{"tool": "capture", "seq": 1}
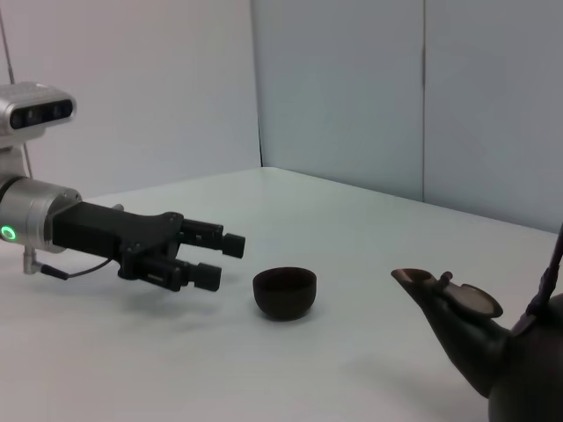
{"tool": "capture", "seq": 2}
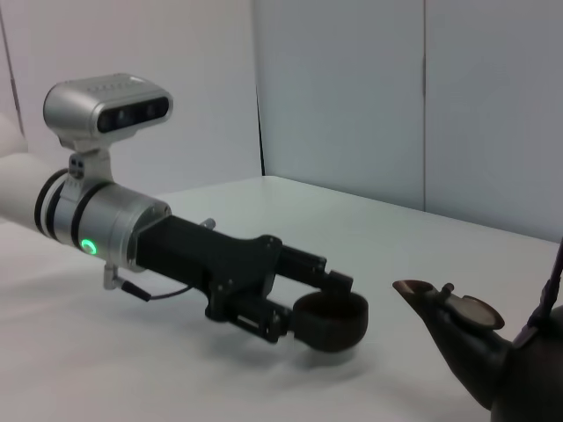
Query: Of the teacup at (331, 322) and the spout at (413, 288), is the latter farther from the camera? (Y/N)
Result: N
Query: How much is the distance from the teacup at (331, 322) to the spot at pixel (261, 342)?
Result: around 3.0 inches
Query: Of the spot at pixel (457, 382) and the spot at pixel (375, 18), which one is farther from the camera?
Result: the spot at pixel (375, 18)
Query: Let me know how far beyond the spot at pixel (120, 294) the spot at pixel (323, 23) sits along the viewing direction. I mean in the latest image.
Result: around 11.1 inches
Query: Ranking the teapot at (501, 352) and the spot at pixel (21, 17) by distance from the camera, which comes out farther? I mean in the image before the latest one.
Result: the spot at pixel (21, 17)
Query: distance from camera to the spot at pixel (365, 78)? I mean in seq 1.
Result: around 29.6 inches
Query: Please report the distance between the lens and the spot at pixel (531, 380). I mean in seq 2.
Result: around 8.5 inches
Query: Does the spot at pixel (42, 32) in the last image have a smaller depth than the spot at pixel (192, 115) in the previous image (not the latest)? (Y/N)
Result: Y
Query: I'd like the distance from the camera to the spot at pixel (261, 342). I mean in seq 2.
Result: around 16.0 inches
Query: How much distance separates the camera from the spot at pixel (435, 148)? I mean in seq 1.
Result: around 27.1 inches
